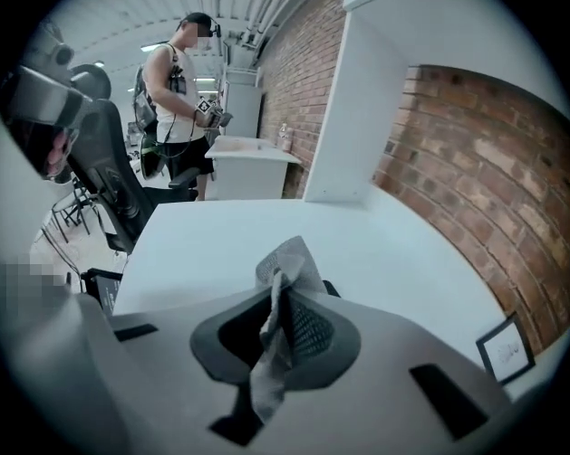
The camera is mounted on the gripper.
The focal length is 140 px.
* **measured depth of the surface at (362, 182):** 400 mm
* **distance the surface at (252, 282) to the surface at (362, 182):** 433 mm
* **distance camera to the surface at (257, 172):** 837 mm
